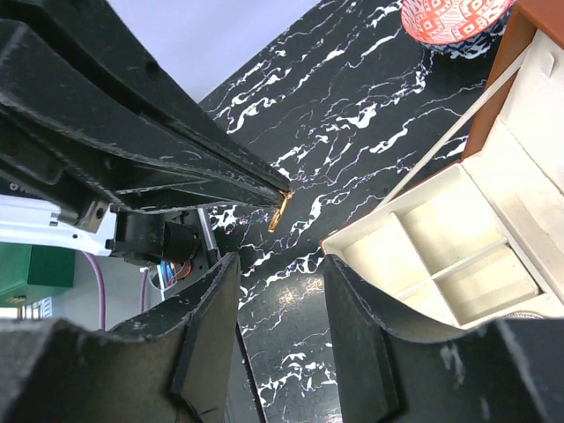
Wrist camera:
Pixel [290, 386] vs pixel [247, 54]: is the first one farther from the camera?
no
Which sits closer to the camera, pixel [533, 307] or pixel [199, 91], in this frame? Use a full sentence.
Measured from the camera, the closer of pixel [533, 307] and pixel [199, 91] is pixel [533, 307].
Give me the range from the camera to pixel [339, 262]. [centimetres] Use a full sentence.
From the lens, pixel [339, 262] is about 12.9 centimeters away.
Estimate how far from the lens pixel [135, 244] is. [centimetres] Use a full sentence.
The z-distance from the camera to pixel [135, 244] is 44.2 centimeters.
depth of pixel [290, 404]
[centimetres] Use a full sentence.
The camera sees pixel [290, 404] at a depth of 43.0 centimeters.
